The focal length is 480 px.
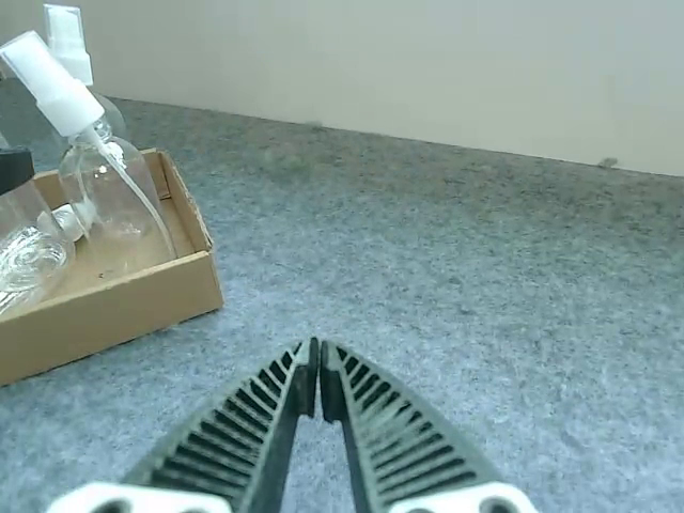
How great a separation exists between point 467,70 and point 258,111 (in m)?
0.219

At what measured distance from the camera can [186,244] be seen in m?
0.329

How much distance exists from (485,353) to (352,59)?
0.297 metres

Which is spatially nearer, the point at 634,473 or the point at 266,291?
the point at 634,473

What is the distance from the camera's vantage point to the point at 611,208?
350mm

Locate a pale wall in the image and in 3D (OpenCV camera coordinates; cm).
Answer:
[428, 64], at (6.2, -16.3, 40.8)

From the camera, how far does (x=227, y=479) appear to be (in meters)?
0.081

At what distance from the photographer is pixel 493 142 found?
16.73 inches

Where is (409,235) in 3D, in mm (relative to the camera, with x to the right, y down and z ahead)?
(39, -15, 334)

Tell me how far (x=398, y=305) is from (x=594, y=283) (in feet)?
0.392

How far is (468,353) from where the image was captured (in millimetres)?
251

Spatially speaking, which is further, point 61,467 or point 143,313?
point 143,313

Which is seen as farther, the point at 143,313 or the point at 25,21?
the point at 25,21

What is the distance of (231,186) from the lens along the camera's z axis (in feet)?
1.291

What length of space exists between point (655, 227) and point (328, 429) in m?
0.264

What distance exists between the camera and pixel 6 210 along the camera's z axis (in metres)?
0.291

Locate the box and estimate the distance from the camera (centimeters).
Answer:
[107,311], 24.3 centimeters

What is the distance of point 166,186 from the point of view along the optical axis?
370mm

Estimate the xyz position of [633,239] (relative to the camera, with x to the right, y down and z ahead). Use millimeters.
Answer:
(185, -11, 321)
